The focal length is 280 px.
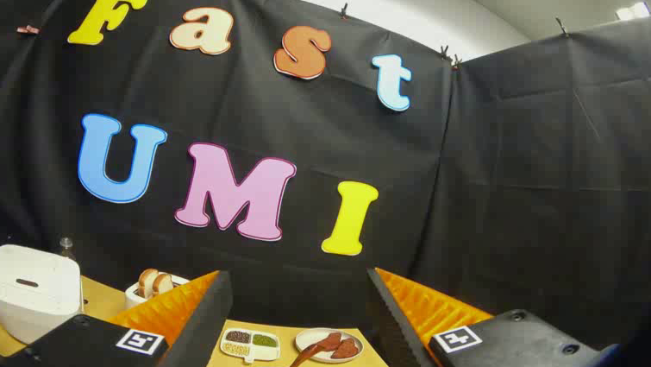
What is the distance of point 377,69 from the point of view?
1.071 m

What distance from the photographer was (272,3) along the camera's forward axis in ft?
3.026

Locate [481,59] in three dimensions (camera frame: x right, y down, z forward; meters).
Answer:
(0.802, -0.658, 1.081)

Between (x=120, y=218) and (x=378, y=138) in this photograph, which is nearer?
(x=120, y=218)

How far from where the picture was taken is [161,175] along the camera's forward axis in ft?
2.636

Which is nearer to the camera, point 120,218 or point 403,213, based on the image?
point 120,218

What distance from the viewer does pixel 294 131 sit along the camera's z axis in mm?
949

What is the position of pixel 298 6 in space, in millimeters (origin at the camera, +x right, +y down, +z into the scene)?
(-99, -875, 976)

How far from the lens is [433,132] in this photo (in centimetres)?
114.7

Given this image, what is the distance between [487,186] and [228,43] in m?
1.173

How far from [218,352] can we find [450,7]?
269.3 cm

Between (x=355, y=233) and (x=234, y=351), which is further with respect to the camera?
(x=355, y=233)

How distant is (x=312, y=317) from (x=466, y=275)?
0.600 meters

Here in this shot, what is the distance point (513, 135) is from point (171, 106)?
128.0 centimetres

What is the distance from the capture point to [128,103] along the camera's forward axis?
74.4 centimetres

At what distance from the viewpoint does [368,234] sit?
1.027 metres

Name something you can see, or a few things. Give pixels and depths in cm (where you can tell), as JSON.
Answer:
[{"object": "white bread holder", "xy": [150, 286], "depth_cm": 53.1}, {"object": "glass bottle", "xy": [66, 247]}, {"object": "cooker", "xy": [29, 290]}, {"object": "wooden spoon", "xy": [301, 357], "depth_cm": 45.5}]

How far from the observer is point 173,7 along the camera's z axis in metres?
0.771
